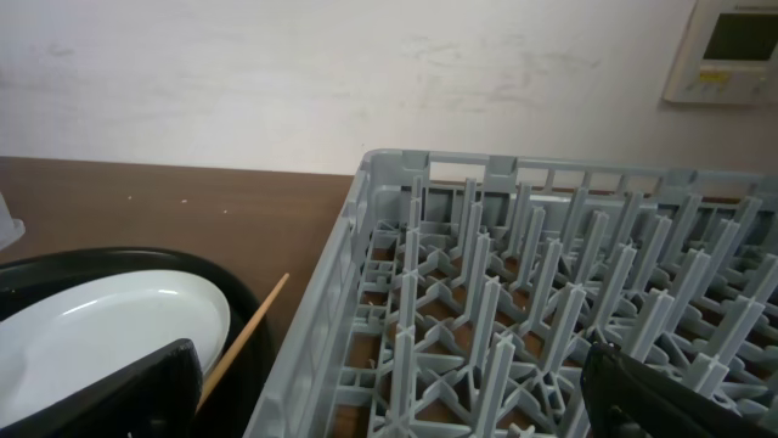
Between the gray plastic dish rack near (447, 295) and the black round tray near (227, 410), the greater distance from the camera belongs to the gray plastic dish rack.
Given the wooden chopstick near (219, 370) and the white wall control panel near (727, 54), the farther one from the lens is the white wall control panel.
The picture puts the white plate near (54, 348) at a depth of 30 centimeters.
